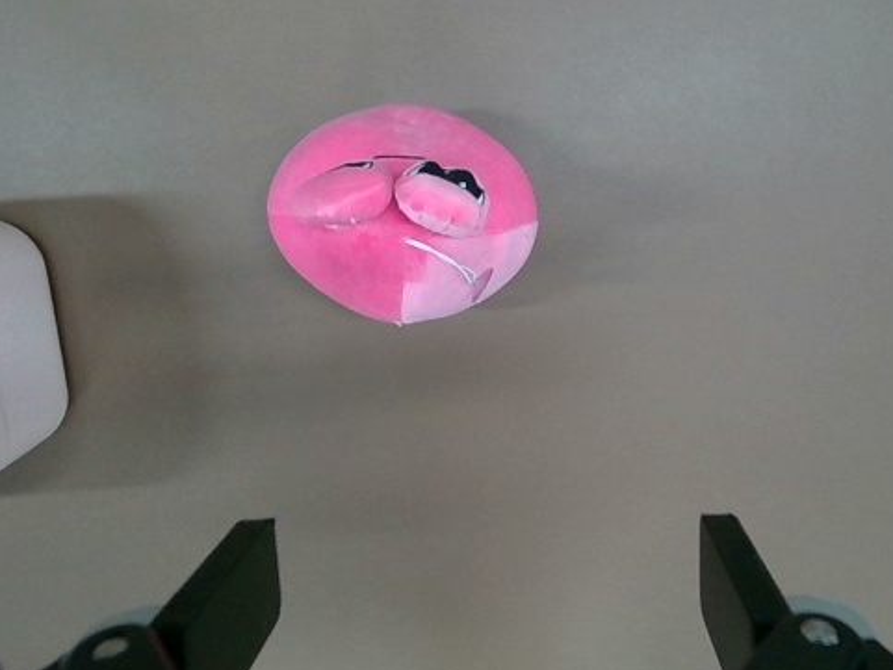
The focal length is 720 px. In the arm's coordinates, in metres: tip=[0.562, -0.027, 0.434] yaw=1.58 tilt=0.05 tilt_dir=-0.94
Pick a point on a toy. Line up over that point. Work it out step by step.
Toy: pixel (403, 210)
Spot straight below the gripper: (540, 263)
Offset right in the image ≈ -0.073 m
Offset up in the image ≈ 0.057 m
Image right, in the arm's axes = (cos(yaw), sin(yaw)) = (cos(1.58), sin(1.58)) = (-0.009, 1.000)
Image up, in the arm's axes = (-sin(yaw), cos(yaw)) = (-1.000, -0.009)
Move = offset right × image right + offset up × image up = -0.073 × (-0.009, 1.000) + 0.057 × (-1.000, -0.009) = (-0.056, -0.074) m
Target = tip + move = (0.562, -0.027) + (-0.056, -0.074) = (0.506, -0.101) m
Distance to move = √((-0.056)² + (-0.074)²) = 0.093 m
Lined up already (within 0.02 m)? 0.093 ≥ 0.02, so no
